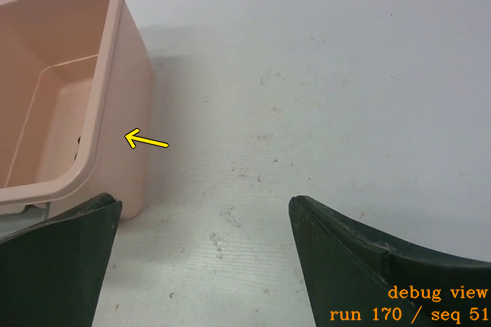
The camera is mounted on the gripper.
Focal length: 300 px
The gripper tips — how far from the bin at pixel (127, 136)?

7.7 inches

